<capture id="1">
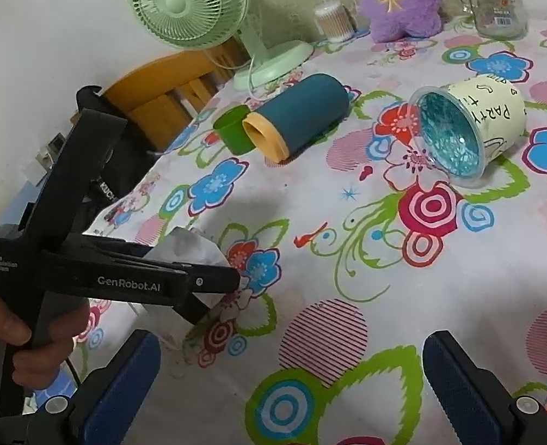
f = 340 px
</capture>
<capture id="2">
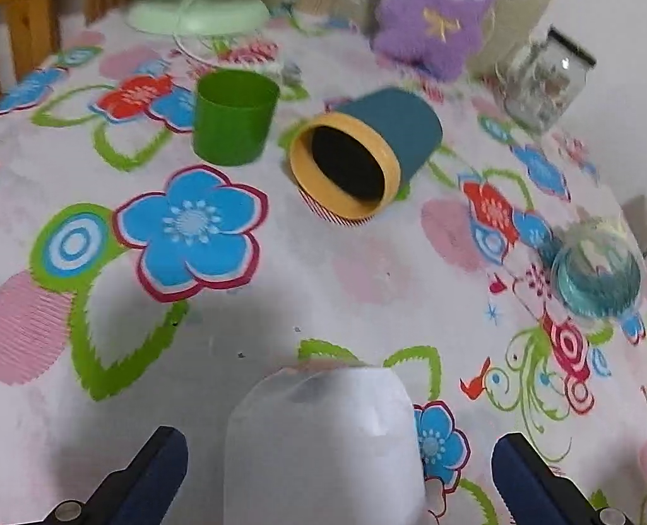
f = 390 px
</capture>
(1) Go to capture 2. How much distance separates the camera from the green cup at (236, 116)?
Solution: That's 21.1cm.
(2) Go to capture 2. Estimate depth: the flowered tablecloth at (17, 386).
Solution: Estimated at 12.8cm.
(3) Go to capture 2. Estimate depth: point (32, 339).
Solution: About 14.3cm from the camera.
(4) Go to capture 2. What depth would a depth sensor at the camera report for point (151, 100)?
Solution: Point (151, 100) sits about 26.6cm away.
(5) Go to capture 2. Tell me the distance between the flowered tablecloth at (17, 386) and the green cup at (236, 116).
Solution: 18.1cm or so.
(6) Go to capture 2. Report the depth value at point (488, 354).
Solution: Maybe 20.8cm.
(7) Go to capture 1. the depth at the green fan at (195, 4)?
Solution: The camera is 44.3cm from the green fan at (195, 4).
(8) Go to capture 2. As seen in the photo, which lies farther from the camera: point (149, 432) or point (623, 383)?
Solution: It's point (623, 383).
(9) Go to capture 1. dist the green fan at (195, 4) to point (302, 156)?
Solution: The distance is about 33.1cm.
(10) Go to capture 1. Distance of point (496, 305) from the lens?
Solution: Estimated at 15.6cm.
